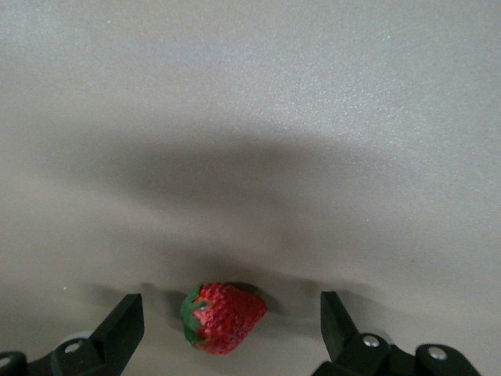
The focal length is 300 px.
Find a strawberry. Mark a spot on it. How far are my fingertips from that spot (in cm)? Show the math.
Where the fingertips would meet: at (232, 299), depth ≈ 16.4 cm
Strawberry: at (220, 313), depth ≈ 13.5 cm
Forward = object depth - fingertip depth = 13.5 - 16.4 = -2.9 cm
Right of the fingertips ≈ -0.4 cm
Down from the fingertips ≈ -0.4 cm
Distance = √(forward² + right² + down²) = √((-2.9)² + (-0.4)² + (-0.4)²) = 3.0 cm
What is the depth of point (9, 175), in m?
0.15
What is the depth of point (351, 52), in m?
0.13
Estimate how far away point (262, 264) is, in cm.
15.1
